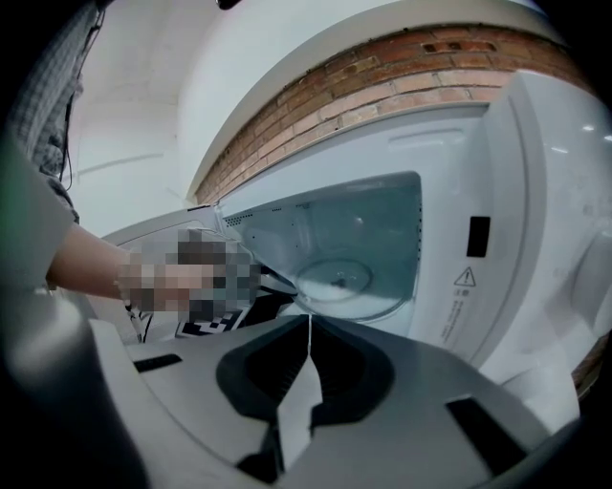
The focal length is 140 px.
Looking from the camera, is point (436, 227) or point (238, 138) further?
point (238, 138)

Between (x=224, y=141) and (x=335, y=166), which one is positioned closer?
(x=335, y=166)

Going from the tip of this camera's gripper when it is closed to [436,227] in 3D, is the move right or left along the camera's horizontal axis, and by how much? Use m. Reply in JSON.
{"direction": "right", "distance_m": 0.073}

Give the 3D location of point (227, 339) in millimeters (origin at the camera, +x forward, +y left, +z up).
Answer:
(61, 42, -49)

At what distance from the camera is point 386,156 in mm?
65

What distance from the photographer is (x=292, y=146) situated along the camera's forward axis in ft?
1.589

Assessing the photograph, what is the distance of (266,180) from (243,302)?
15.0 cm

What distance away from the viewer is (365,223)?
0.325 metres

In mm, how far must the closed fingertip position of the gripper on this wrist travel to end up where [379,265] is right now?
266

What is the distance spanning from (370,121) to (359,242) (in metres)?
0.312

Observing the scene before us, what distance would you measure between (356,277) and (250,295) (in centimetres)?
22.3

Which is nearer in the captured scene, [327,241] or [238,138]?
[327,241]

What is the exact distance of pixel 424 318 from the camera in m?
0.075

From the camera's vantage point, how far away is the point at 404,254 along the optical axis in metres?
0.283

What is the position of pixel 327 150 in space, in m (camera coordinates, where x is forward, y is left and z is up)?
(0.084, -0.012, 0.060)

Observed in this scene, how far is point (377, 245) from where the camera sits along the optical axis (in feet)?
1.063

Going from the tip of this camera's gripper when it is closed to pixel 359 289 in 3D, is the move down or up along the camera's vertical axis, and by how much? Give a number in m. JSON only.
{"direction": "down", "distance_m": 0.040}

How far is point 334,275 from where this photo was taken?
336 millimetres

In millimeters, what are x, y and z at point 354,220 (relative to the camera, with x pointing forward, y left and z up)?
(340, -111, 57)

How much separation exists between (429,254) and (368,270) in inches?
10.26

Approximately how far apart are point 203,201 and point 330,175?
186.7 cm

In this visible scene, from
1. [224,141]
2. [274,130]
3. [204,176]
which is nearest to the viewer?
[274,130]

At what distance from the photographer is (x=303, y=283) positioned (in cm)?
34.3

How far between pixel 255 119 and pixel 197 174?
776 mm

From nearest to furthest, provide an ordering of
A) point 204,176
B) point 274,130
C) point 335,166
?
point 335,166 → point 274,130 → point 204,176

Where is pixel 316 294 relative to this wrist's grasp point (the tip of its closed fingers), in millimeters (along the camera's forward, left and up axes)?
(196, -23, -57)

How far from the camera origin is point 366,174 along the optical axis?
0.075 m
